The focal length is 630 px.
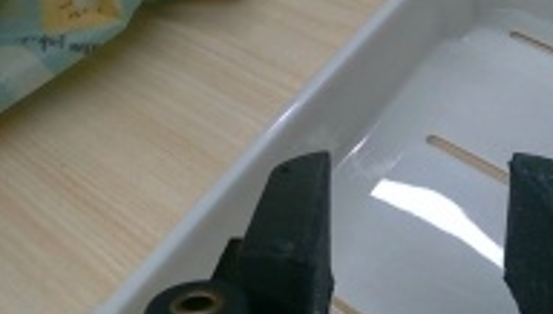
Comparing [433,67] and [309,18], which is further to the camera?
[309,18]

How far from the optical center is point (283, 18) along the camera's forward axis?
255 millimetres

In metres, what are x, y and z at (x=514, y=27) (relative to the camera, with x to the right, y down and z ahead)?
(0.088, -0.048, 0.223)

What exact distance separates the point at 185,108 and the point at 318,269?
0.169 meters

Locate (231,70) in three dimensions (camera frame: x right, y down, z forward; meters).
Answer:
(-0.016, -0.033, 0.245)

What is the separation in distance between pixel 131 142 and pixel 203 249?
79 mm

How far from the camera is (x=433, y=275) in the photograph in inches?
7.12

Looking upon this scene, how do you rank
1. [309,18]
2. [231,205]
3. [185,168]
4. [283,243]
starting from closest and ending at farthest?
[283,243]
[231,205]
[185,168]
[309,18]

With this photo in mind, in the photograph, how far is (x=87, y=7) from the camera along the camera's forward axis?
0.783 feet

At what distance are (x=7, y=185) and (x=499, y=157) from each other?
17.1 centimetres

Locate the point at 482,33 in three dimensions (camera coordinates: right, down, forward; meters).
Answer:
(0.077, -0.046, 0.225)

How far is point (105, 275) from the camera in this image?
20.7 centimetres

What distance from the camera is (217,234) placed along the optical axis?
0.171 meters

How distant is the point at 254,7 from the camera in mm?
261

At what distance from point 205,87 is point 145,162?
0.037m

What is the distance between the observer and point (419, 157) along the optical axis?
0.666 feet

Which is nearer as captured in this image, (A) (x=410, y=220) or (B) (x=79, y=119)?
(A) (x=410, y=220)

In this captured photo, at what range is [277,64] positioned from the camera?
0.791 ft

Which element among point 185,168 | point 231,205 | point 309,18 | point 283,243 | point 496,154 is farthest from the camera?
point 309,18

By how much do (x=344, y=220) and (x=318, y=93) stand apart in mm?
42

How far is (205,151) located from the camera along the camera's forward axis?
0.742 feet

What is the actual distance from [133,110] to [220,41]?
4.3 cm
